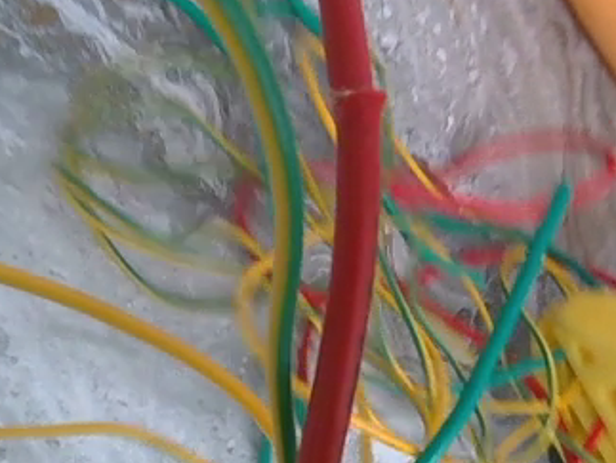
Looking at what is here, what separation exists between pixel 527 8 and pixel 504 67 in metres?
0.025

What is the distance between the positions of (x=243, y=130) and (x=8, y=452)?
85 millimetres

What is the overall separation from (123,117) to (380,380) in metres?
0.099

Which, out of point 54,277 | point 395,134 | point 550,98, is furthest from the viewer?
point 550,98

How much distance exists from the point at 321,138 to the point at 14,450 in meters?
0.102

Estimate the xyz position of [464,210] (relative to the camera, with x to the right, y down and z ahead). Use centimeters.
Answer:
(4.7, -0.6, 22.8)

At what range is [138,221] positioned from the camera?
6.07 inches

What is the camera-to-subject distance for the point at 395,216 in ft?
0.680

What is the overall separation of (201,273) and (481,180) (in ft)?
0.351

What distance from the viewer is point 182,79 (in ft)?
0.533

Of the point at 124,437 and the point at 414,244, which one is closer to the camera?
the point at 124,437

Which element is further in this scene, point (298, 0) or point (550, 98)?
point (550, 98)

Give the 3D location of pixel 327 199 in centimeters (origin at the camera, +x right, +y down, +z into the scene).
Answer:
(0.5, -0.8, 18.8)

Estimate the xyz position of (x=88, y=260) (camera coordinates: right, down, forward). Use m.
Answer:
(-0.043, 0.006, 0.147)

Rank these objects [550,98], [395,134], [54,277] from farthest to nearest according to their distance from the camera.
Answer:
[550,98] → [395,134] → [54,277]

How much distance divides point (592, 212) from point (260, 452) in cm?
16.8

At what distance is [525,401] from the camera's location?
22.7cm

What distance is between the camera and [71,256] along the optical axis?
0.144 m

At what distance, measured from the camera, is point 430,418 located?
213mm

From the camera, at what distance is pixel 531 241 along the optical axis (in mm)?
247

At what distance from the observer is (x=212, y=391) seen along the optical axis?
0.166 meters

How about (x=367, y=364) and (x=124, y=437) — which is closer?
(x=124, y=437)

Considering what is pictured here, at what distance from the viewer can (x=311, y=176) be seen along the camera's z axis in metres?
0.186
